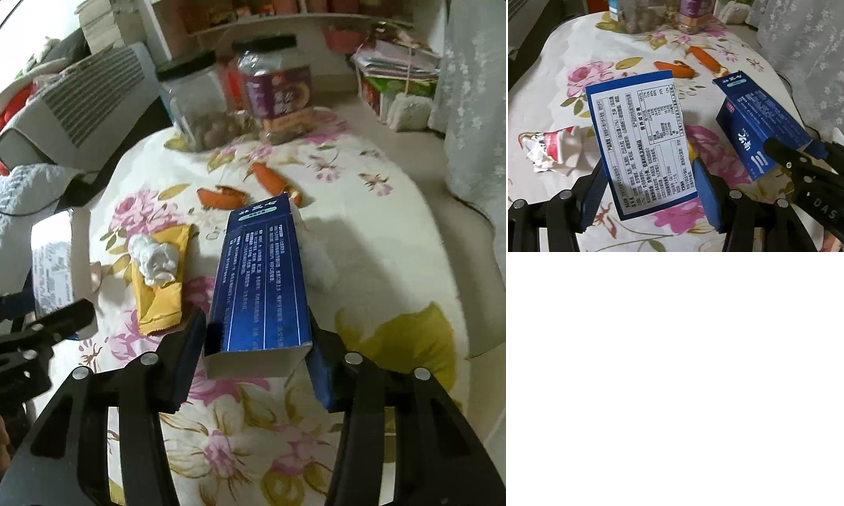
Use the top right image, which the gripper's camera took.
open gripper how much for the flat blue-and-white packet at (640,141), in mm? Approximately 55 millimetres.
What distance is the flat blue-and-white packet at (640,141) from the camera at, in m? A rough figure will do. Approximately 0.10 metres.
